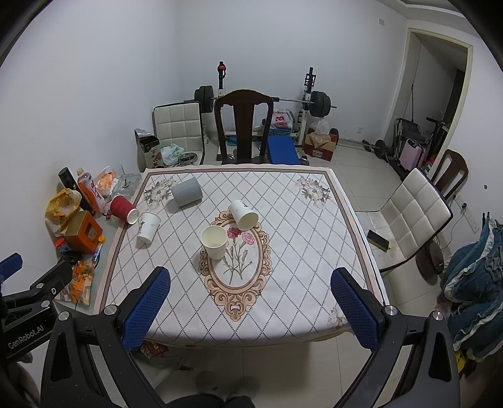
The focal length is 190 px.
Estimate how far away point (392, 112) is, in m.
2.132
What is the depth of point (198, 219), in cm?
66.6
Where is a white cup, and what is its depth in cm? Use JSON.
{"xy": [243, 214], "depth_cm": 59.5}
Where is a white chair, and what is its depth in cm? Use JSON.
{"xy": [411, 213], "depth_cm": 84.9}
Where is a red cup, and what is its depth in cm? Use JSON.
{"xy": [124, 208], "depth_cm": 59.8}
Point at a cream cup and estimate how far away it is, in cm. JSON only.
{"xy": [215, 242], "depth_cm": 52.9}
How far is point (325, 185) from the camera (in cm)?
81.1
